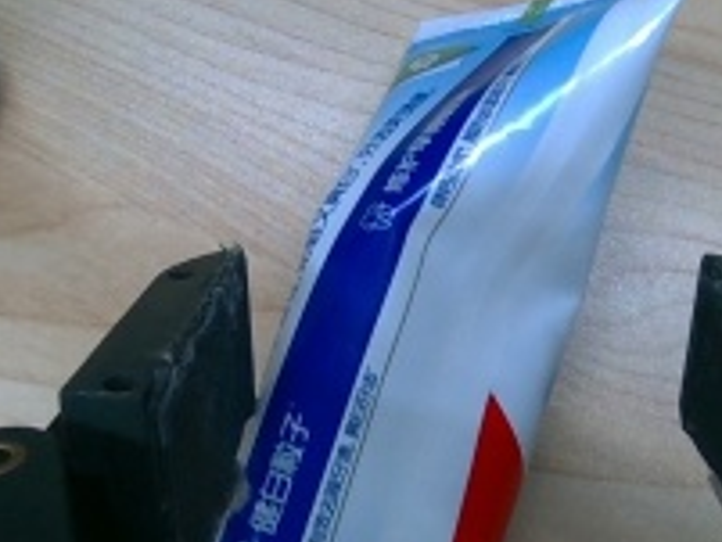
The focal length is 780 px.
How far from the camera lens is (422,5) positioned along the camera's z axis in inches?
6.32

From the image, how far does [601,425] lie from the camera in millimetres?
135

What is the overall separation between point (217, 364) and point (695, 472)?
89mm

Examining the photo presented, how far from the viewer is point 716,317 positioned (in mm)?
94

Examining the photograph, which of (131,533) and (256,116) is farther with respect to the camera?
(256,116)

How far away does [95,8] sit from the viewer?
16.5 centimetres

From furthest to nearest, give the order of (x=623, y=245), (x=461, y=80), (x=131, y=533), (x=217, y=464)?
1. (x=623, y=245)
2. (x=461, y=80)
3. (x=217, y=464)
4. (x=131, y=533)

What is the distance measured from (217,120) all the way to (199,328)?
0.270 feet

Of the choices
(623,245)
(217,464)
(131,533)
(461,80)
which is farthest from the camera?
(623,245)

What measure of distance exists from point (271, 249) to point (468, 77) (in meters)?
0.05

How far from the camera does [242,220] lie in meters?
0.15

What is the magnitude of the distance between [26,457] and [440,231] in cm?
6.1

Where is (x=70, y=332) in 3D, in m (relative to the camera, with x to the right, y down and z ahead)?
(-0.053, 0.011, 0.146)

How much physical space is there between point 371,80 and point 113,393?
10.3 cm

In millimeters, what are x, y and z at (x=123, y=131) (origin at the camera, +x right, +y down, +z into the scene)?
(-46, -28, 157)

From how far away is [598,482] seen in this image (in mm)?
133

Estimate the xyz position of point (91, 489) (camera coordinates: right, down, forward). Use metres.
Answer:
(-0.025, 0.020, 0.072)

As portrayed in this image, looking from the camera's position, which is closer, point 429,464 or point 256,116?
point 429,464

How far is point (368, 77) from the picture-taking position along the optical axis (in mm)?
157

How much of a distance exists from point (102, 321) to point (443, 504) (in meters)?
0.07

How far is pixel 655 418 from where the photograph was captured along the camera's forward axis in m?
0.14

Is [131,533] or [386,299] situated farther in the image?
[386,299]

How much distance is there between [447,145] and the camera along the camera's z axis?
4.42 inches
